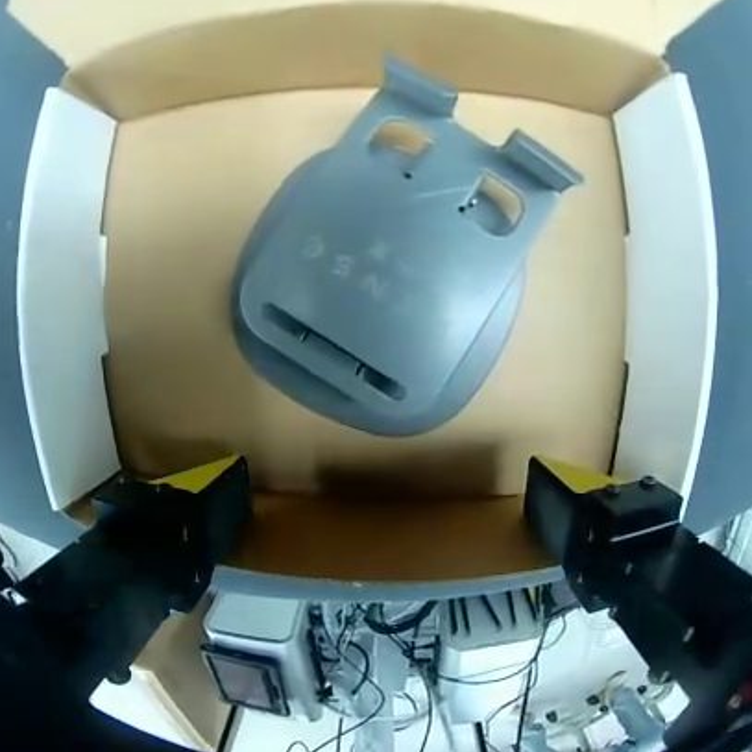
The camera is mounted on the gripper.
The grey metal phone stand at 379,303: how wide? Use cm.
8.6cm.

